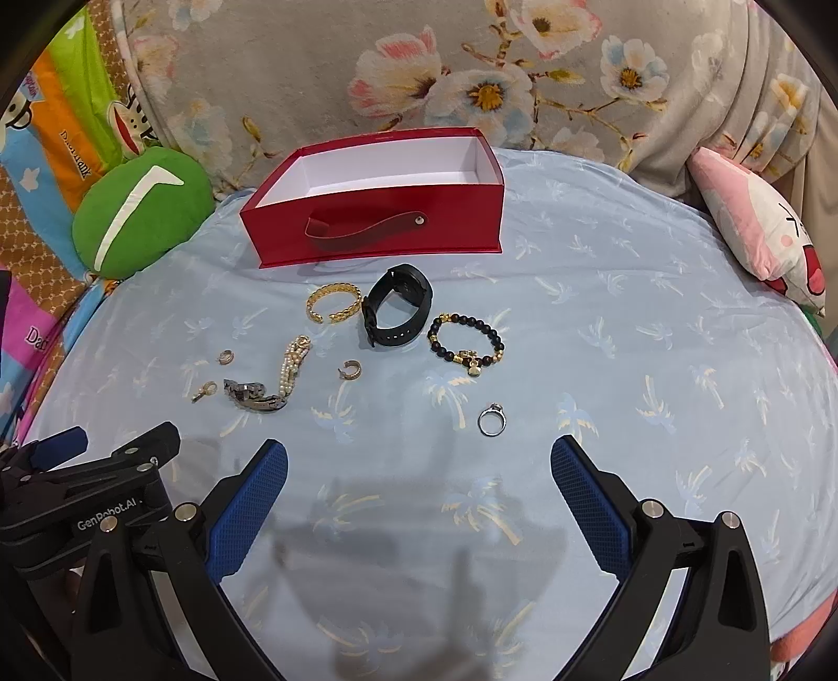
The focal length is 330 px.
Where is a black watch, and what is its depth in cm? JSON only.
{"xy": [406, 279], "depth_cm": 29.9}
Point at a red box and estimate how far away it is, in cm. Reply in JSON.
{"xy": [399, 192], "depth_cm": 32.2}
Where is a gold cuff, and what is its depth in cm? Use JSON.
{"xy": [321, 292], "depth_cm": 34.2}
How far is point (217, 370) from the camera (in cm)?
27.9
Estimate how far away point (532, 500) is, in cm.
18.7
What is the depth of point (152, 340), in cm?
32.1
